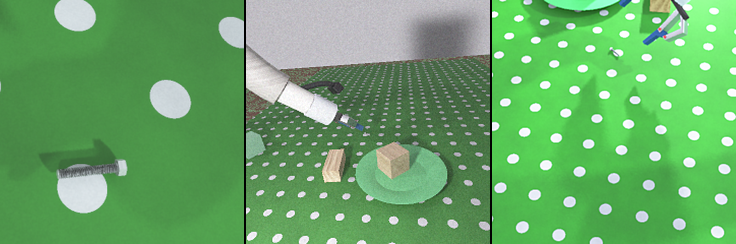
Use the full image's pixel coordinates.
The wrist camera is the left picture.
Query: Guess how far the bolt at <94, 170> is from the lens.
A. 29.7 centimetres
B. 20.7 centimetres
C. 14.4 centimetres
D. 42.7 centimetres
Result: C.
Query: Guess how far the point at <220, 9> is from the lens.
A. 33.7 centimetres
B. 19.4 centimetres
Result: B.
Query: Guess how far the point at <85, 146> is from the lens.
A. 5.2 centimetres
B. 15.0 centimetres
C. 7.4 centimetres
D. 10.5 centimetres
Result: B.
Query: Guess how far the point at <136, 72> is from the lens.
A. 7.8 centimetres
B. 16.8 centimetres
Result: B.
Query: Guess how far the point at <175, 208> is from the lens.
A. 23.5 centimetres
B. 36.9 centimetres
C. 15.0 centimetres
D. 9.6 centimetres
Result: C.
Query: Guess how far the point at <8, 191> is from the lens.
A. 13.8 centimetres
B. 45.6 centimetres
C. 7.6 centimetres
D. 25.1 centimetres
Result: A.
